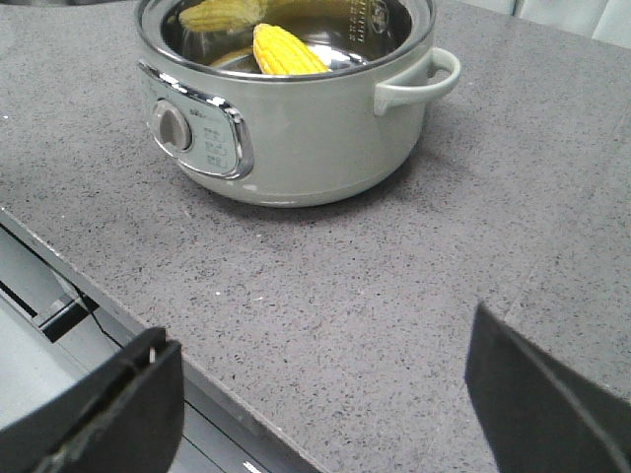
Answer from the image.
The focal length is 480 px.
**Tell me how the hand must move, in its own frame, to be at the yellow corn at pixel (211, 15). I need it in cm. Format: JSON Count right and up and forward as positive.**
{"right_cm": -10.1, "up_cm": 9.4, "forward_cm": 40.2}

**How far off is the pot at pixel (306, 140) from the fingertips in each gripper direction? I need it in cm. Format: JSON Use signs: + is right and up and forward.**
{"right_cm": -1.0, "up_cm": 0.6, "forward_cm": 24.8}

